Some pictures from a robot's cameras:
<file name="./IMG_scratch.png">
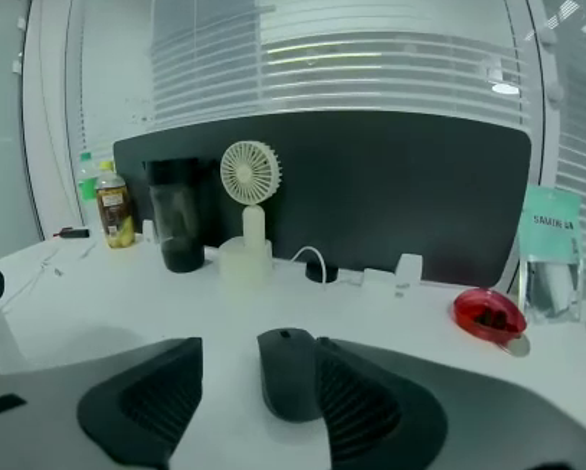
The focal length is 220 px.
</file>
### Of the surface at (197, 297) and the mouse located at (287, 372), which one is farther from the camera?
the surface at (197, 297)

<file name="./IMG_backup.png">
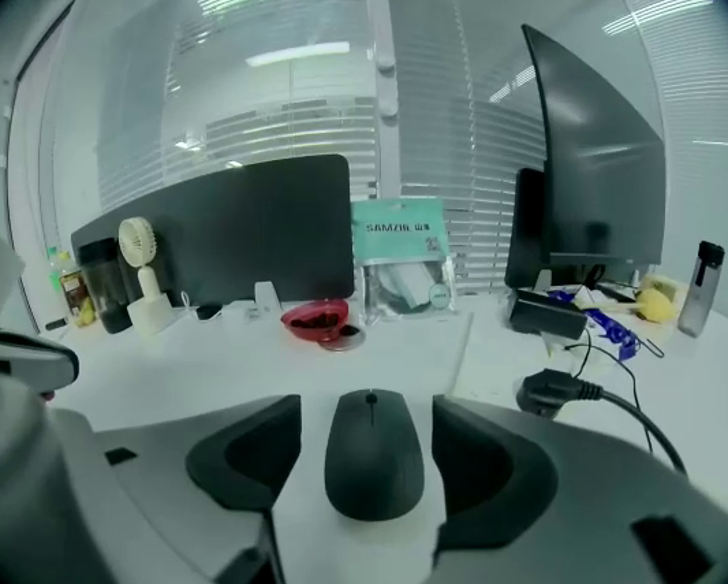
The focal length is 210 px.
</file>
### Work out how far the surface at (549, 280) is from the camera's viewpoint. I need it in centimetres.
37.0 cm

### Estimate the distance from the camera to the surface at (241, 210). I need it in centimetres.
29.6 cm

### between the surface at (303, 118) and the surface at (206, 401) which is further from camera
the surface at (303, 118)

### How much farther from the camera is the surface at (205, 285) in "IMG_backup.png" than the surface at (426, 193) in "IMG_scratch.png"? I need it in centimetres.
5.8 cm

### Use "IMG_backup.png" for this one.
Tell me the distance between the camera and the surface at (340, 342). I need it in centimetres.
26.5 cm

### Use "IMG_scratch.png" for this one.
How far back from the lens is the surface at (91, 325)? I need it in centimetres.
20.1 cm

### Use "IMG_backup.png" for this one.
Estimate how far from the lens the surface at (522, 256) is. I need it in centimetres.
35.2 cm

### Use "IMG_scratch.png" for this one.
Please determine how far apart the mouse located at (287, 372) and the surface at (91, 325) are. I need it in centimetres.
26.0 cm

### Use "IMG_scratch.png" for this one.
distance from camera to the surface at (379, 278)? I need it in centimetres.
31.0 cm

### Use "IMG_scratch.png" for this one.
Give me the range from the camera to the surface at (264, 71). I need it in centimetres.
34.1 cm

